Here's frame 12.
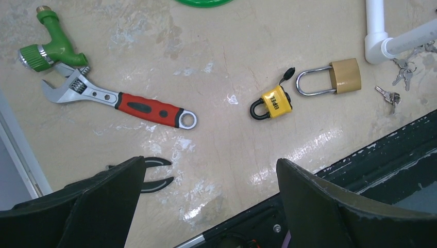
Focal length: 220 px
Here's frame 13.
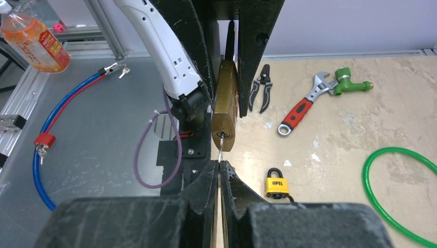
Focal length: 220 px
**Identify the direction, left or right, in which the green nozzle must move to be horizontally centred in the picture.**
left

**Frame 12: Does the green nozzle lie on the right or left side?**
left

